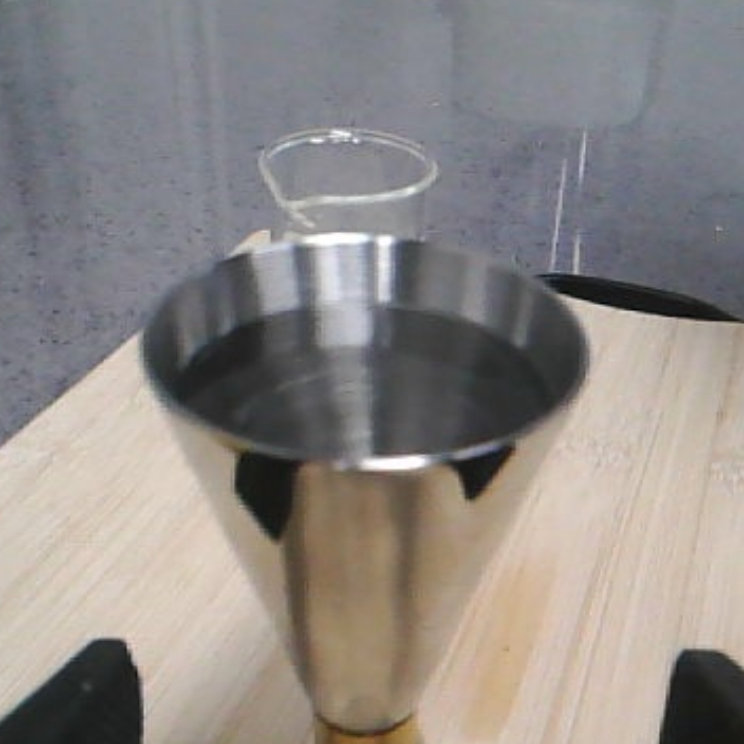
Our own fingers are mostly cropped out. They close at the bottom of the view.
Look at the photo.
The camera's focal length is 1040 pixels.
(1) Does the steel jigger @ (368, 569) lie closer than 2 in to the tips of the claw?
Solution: yep
